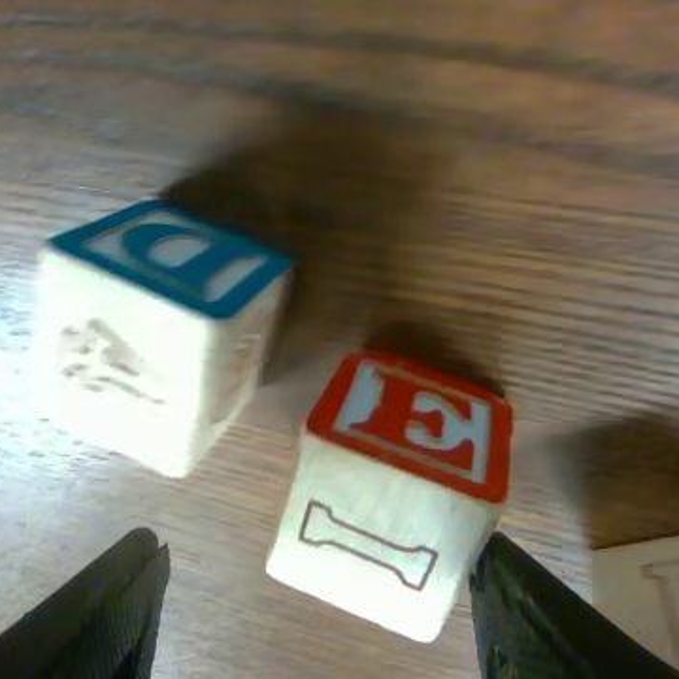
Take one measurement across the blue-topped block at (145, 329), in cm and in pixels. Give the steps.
True span ≈ 4.2 cm
Endpoints: (98, 446), (192, 214)
Span in pixels = √((192 - 98)² + (446 - 214)²) = 250 px
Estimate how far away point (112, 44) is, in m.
0.103
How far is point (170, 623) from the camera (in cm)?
16.4
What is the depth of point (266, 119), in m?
0.101
